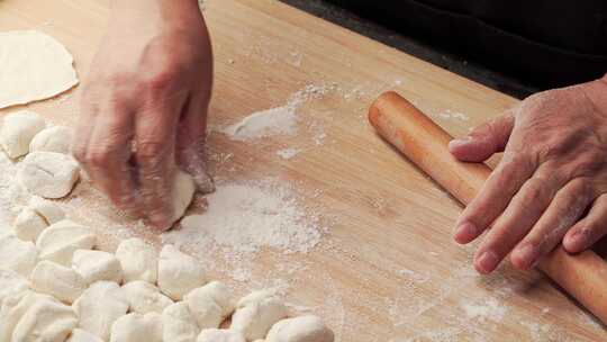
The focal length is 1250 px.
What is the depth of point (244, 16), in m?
1.028
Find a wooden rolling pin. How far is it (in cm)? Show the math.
Location: (470, 183)
Edges: (376, 100), (605, 300)
Size in the image = √((605 - 376)² + (300 - 100)²) = 304 px
Actual size ≈ 21.6 cm
Depth = focal length · actual size / size in the image = 1250 · 21.6 / 304 = 88.8 cm
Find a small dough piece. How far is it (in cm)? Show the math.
Location: (48, 173)
Edges: (18, 172), (79, 176)
Size in the image = √((79 - 18)² + (176 - 172)²) = 61 px
Actual size ≈ 4.3 cm
Depth = focal length · actual size / size in the image = 1250 · 4.3 / 61 = 88.1 cm
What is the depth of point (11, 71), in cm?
97.0
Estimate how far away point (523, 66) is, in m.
1.029
